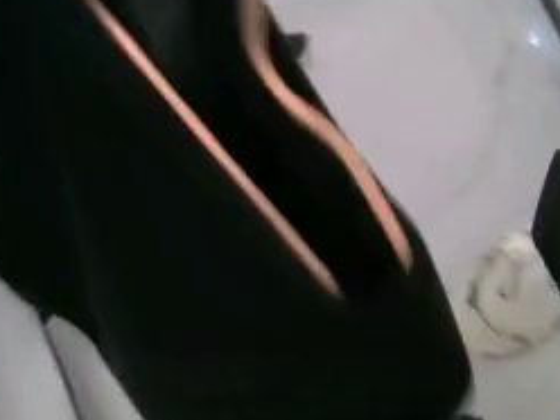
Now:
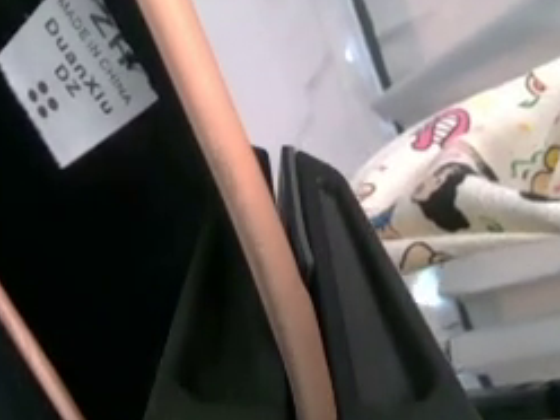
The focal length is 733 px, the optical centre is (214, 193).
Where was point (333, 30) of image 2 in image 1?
[512, 17]
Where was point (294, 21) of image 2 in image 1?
[471, 17]
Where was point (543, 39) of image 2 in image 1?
out of view
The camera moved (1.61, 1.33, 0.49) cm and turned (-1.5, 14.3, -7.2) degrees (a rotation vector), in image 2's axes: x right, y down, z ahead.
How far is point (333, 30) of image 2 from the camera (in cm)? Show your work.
Match in image 1: (512, 17)
Lens distortion: small
With the camera's turn undone = (512, 17) rotated by (1.5, -14.3, 7.2) degrees = (335, 35)
Shift in y = 35 - 30 = 5 px, too small to triangulate
Depth ≈ 162.9 cm
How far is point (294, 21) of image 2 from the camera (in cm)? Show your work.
Match in image 1: (471, 17)
Lens distortion: small
With the camera's turn undone = (471, 17) rotated by (1.5, -14.3, 7.2) degrees = (300, 28)
Shift in y = 28 - 21 = 7 px, too small to triangulate
Depth ≈ 158.1 cm
